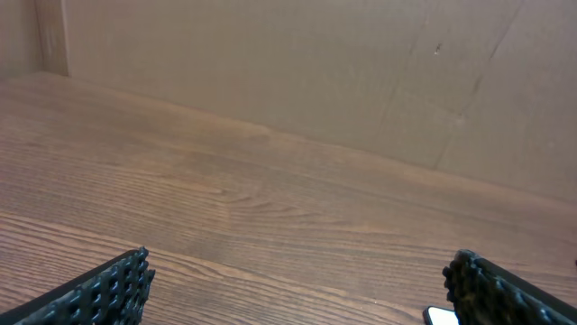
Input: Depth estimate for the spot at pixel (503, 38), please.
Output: 20.3 inches
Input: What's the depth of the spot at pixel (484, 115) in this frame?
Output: 22.7 inches
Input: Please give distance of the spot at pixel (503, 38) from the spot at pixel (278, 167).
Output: 18.1 inches
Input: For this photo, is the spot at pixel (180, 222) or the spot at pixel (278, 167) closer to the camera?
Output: the spot at pixel (180, 222)
